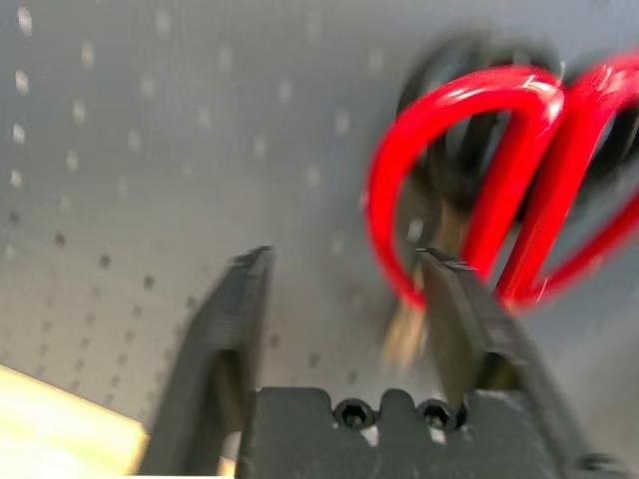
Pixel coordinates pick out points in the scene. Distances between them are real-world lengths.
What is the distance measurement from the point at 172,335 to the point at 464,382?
17.5 cm

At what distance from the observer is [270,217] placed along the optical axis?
0.573ft

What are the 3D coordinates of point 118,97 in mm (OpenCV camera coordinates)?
(-79, -57, 156)

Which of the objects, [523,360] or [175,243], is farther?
[175,243]

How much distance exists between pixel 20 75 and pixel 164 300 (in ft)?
0.38

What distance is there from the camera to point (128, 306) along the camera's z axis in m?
0.21

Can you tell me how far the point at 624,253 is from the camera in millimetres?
162

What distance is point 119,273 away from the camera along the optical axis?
204mm

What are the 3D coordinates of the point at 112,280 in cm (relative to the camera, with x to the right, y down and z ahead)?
(-10.8, 2.1, 20.7)

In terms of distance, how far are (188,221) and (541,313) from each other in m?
0.17

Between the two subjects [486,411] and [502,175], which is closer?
[486,411]

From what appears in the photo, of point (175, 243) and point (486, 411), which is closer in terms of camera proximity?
point (486, 411)

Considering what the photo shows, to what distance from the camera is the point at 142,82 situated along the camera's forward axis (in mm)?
152

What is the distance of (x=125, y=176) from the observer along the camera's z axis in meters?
0.17

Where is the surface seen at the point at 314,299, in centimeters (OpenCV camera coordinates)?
(-0.2, 2.9, 19.6)

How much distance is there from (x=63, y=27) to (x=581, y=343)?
0.850ft

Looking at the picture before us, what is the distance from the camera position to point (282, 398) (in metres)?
0.07

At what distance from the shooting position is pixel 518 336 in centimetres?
8.9

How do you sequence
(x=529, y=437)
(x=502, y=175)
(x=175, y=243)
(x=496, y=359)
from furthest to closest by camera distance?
(x=175, y=243) → (x=502, y=175) → (x=496, y=359) → (x=529, y=437)

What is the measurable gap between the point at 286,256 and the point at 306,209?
2.7cm

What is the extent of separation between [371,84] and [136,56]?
3.47 inches

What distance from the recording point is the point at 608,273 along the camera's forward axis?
0.550ft

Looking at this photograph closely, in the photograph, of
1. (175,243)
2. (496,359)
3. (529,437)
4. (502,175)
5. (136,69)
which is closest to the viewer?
(529,437)
